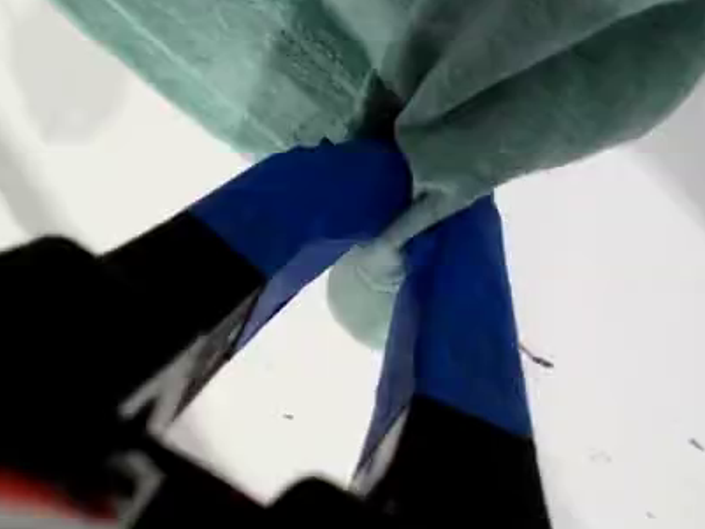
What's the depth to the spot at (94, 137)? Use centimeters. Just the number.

29.6

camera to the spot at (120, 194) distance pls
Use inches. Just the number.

12.0

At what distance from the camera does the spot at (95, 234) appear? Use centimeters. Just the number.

32.9

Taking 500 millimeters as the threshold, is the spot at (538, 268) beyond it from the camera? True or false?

false

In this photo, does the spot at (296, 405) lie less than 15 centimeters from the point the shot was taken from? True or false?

false

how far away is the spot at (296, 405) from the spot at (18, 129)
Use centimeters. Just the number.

14.0

